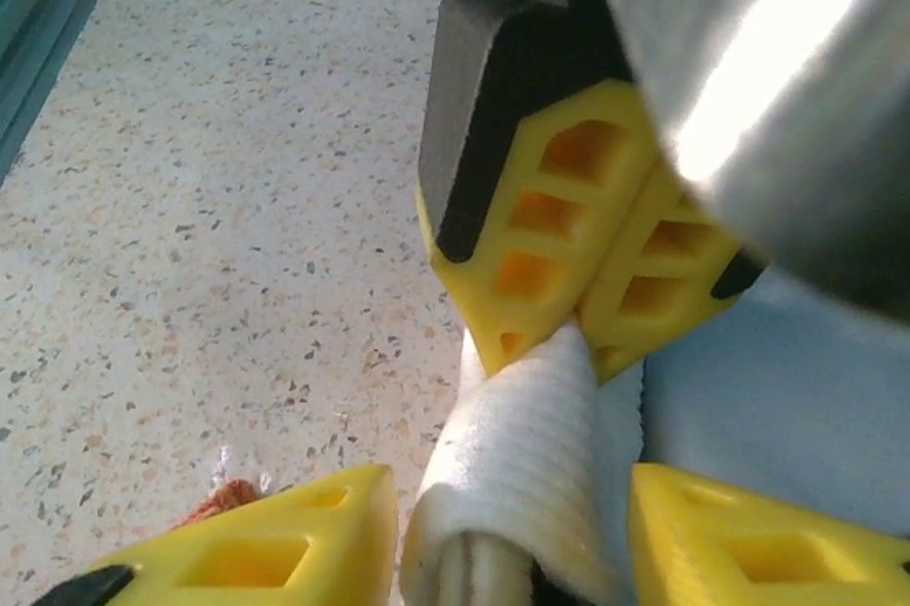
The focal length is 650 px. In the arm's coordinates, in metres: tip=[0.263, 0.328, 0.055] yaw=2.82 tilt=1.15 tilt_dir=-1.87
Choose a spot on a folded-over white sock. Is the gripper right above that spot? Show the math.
Folded-over white sock: at (523, 490)
Where the gripper would land: (511, 494)
Gap right in the picture ≈ 0.002 m
Gap up in the picture ≈ 0.000 m
Picture right, in the arm's axes = (cos(yaw), sin(yaw)) = (cos(2.82), sin(2.82)) = (-0.949, 0.316)
Picture up, in the arm's axes = (-sin(yaw), cos(yaw)) = (-0.316, -0.949)
Move = gap right × picture right + gap up × picture up = 0.002 × (-0.949, 0.316) + 0.000 × (-0.316, -0.949) = (-0.002, 0.001) m
New position = tip + move = (0.263, 0.328) + (-0.002, 0.001) = (0.261, 0.329) m
Distance to move = √((-0.002)² + 0.001²) = 0.002 m
Lined up (within 0.02 m)? 0.002 < 0.02, so yes
